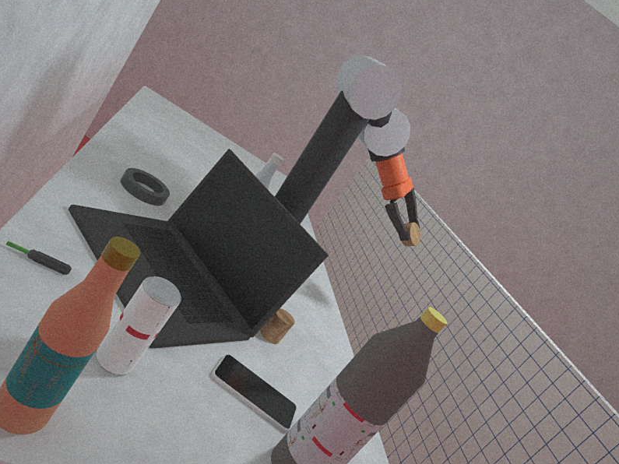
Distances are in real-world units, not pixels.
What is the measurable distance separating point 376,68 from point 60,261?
2.081 ft

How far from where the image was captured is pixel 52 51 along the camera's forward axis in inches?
34.47

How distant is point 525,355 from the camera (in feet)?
3.24

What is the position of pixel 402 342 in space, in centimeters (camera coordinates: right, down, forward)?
(11.6, 13.8, 62.1)

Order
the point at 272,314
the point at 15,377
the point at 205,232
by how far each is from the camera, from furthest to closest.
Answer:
1. the point at 205,232
2. the point at 272,314
3. the point at 15,377

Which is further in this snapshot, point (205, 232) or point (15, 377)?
point (205, 232)

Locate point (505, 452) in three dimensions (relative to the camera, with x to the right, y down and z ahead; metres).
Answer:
(0.362, 0.408, 0.918)

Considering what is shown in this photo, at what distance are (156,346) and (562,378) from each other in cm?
71.0

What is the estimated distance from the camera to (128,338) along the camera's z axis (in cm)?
62.4

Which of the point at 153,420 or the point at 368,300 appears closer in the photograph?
the point at 153,420

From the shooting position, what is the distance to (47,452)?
51.1cm

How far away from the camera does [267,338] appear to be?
95.1 centimetres

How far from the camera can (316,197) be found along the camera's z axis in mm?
1058

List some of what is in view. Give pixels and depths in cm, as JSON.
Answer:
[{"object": "laptop", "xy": [213, 255], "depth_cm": 99.2}, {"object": "bottle", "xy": [63, 343], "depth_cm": 46.7}, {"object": "phone", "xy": [254, 392], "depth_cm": 78.7}, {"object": "can", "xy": [138, 325], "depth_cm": 61.8}]

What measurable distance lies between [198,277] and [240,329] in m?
0.14

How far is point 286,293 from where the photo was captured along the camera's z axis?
895 millimetres

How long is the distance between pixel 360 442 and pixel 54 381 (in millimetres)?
378

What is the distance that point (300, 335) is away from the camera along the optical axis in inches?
41.45
